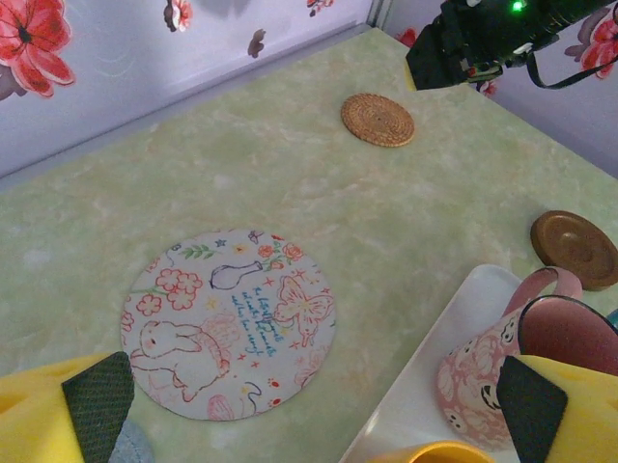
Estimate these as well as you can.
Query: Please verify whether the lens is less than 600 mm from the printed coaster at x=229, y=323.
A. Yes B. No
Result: A
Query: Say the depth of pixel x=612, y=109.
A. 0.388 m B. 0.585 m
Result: B
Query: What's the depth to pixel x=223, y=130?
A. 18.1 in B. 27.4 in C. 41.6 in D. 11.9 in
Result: A
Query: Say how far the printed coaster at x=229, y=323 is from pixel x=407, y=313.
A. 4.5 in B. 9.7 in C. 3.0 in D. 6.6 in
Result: D
